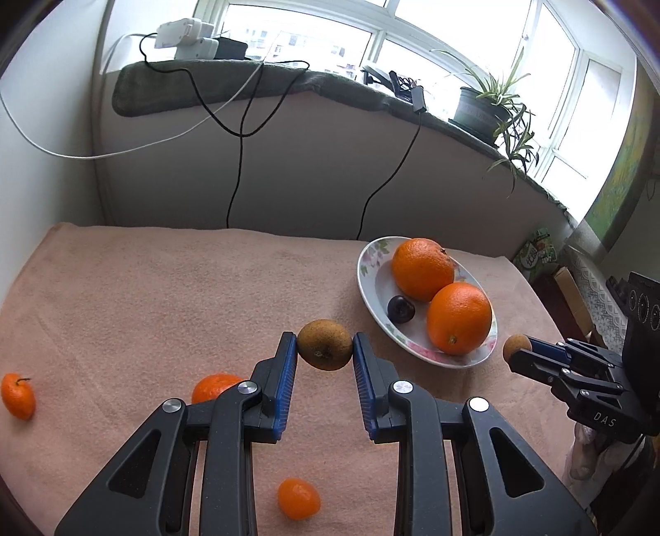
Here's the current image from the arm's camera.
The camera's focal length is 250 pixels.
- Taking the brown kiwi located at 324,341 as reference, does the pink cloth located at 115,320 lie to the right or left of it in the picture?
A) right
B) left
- B) left
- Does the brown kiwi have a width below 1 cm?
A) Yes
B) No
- B) No
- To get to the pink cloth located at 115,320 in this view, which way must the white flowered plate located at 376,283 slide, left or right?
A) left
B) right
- A) left
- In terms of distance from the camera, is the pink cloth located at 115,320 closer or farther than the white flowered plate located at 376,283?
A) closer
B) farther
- A) closer
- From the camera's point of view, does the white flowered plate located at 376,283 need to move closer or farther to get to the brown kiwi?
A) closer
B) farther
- A) closer
